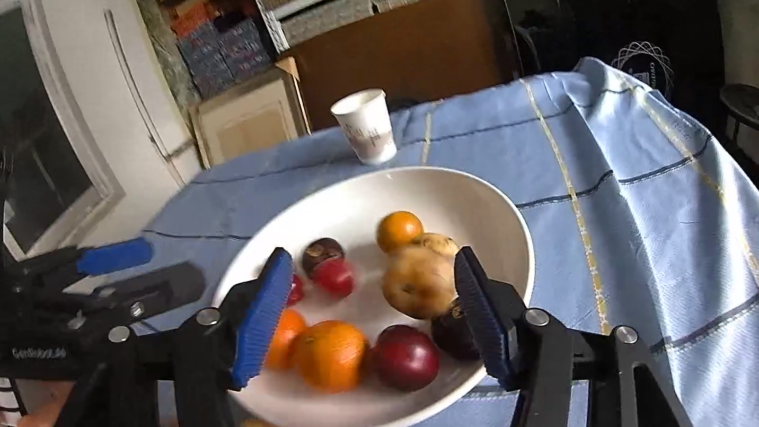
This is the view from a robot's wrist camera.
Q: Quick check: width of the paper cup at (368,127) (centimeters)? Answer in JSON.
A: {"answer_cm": 6.2}
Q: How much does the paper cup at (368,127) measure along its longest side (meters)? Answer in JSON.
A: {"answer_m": 0.108}
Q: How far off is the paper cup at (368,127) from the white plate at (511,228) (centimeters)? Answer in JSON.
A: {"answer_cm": 24.7}
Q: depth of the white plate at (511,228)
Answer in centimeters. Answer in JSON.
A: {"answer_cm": 21.8}
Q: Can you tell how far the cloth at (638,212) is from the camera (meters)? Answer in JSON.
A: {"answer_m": 0.202}
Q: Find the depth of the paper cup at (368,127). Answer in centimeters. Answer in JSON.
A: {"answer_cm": 41.8}
